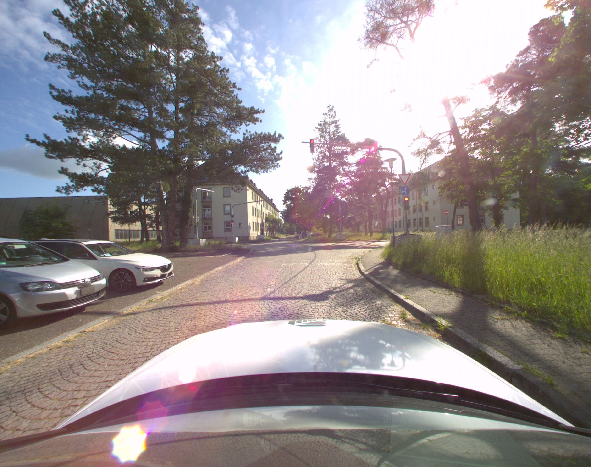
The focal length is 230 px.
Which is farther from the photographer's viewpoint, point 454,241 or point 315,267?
point 315,267

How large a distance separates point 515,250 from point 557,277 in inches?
66.7

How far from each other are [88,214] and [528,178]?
69666 mm

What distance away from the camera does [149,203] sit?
4113cm

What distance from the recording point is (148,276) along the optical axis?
689 cm

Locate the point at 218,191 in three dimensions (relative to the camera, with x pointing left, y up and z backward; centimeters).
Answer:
(1560, 860, -4812)

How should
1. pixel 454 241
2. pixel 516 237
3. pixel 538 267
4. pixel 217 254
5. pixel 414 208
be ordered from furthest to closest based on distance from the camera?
pixel 414 208 > pixel 217 254 > pixel 454 241 > pixel 516 237 > pixel 538 267

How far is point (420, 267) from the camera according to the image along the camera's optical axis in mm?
7182

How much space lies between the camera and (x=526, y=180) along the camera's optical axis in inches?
810

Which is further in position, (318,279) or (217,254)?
(217,254)

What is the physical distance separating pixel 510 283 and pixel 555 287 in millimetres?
794

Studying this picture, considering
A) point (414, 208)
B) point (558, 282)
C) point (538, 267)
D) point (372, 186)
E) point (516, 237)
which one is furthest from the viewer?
point (414, 208)

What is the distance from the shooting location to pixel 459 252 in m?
6.26

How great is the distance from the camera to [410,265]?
24.7 feet

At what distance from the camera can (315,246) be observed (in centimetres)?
2493

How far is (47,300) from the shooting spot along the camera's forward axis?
4.37 meters

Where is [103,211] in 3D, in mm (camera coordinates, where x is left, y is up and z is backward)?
(39072, 4546, -48805)

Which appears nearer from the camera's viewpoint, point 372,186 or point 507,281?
point 507,281

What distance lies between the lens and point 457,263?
19.5 feet

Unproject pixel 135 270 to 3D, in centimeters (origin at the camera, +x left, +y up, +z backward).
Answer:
(451, -103, -674)

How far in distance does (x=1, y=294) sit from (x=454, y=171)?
19.4m

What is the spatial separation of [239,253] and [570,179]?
3393 inches

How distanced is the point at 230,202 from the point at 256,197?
1074 centimetres
